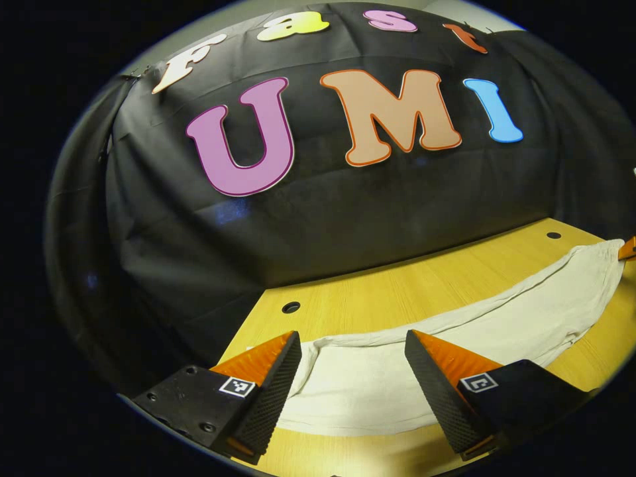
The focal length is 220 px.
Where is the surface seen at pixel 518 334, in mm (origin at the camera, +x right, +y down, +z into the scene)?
(287, 164, 174)

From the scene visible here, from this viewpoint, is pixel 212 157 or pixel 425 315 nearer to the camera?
pixel 425 315

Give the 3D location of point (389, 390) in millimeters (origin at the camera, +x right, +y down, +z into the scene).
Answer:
(82, 225, 196)

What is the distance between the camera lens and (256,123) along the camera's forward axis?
429mm

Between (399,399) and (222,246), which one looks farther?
(222,246)

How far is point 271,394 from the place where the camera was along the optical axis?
2.92 inches

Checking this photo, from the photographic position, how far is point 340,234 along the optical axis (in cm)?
54.6

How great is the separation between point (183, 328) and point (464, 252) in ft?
3.349

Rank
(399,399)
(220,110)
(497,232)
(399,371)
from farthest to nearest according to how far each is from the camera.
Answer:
1. (497,232)
2. (220,110)
3. (399,371)
4. (399,399)

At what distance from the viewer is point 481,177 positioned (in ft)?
1.450

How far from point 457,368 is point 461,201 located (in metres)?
0.556

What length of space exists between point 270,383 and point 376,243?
51.1cm

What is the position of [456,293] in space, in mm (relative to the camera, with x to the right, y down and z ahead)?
(281, 131, 354)

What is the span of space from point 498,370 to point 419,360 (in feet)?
0.177

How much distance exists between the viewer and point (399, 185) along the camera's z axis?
18.82 inches

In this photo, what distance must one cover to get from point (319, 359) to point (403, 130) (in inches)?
22.63

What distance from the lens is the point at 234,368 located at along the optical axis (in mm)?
88

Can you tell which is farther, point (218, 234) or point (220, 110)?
point (218, 234)

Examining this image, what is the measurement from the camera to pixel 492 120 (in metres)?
0.365

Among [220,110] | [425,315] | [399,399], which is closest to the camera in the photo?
[399,399]

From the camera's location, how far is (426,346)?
99mm

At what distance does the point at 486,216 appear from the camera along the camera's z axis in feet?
1.579

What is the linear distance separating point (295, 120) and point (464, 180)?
1.545 feet
